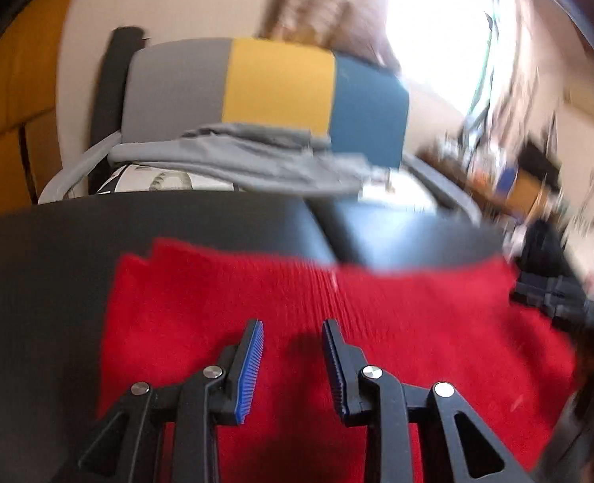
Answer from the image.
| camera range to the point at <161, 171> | 52.8 cm. |
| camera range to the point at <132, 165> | 52.9 cm. |
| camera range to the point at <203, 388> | 6.4 cm. |
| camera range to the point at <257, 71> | 67.8 cm. |
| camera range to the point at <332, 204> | 35.9 cm. |
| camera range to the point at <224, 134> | 64.4 cm. |
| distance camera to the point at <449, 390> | 5.9 cm. |
